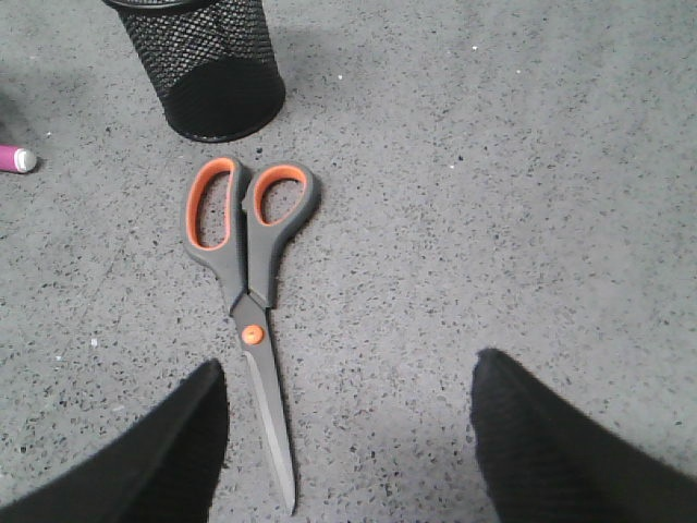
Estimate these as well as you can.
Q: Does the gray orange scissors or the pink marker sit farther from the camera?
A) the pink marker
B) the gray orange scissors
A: A
